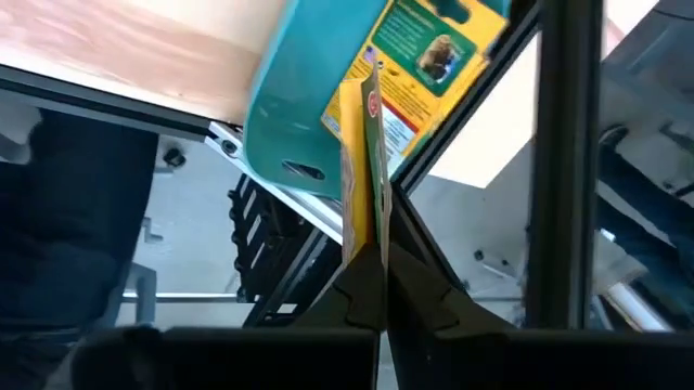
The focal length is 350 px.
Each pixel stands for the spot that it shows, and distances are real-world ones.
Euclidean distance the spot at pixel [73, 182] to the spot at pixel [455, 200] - 164.5 cm
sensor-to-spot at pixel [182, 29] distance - 19.8 cm
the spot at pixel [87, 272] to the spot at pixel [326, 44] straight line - 50.3 cm
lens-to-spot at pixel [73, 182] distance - 45.2 cm
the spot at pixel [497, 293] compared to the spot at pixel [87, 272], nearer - The spot at pixel [87, 272]
